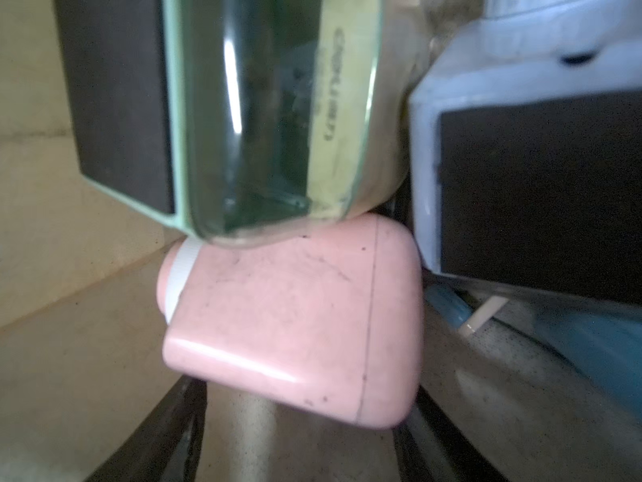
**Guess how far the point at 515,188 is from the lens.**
Roughly 0.06 meters.

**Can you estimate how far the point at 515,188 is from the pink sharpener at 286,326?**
Roughly 0.06 meters.

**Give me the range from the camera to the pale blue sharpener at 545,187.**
Roughly 0.06 meters.

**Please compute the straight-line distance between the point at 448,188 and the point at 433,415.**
Roughly 0.06 meters.

